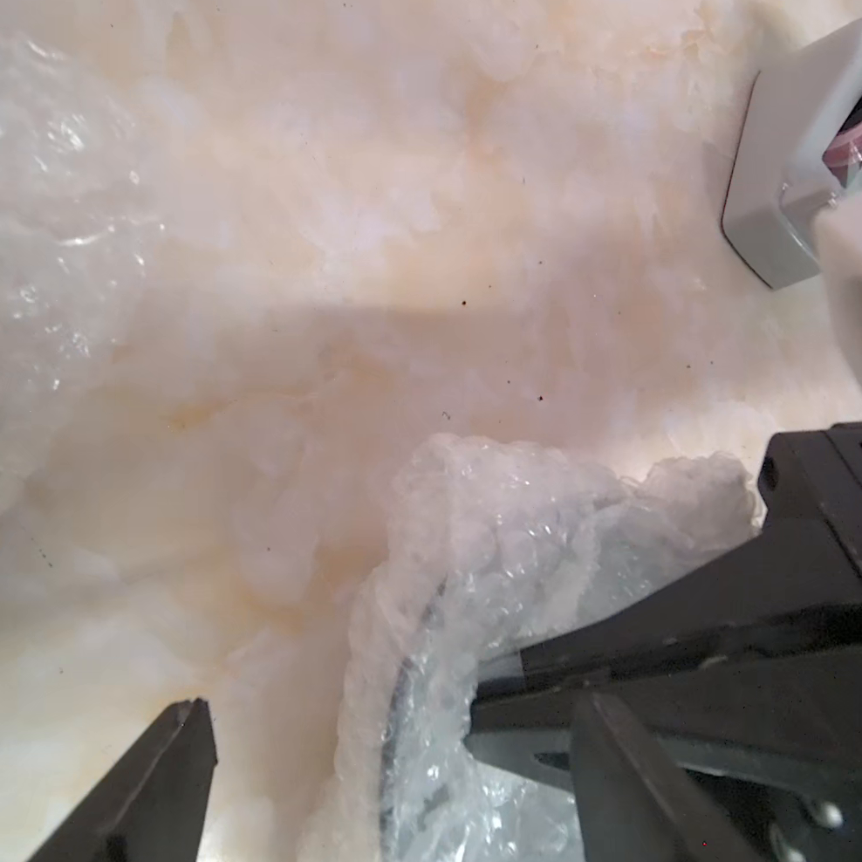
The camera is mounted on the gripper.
How much does the wrist need to advance for the fingertips to be even with the grey tape dispenser?
224 mm
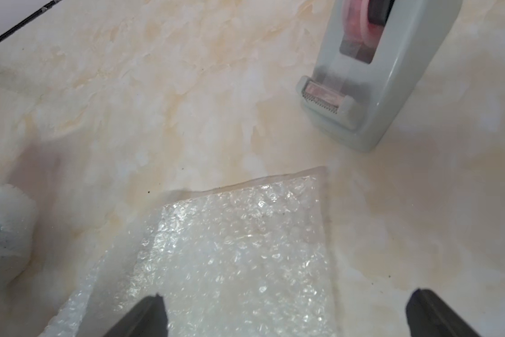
How much does the wrist need to advance for the fingertips to be even with the grey tape dispenser?
113 mm
